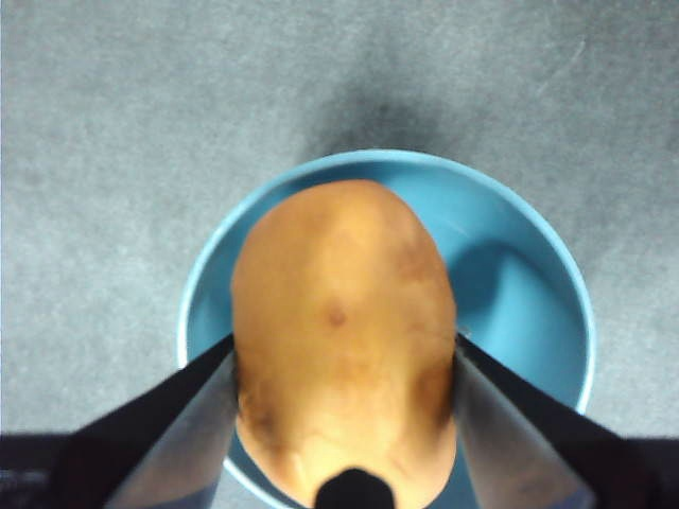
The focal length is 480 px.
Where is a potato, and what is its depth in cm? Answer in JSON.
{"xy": [343, 292], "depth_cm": 9.7}
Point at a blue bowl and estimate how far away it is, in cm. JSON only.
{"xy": [524, 308], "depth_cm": 16.3}
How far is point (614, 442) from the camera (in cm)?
6.4
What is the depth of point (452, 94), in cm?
17.3
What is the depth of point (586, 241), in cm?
18.1
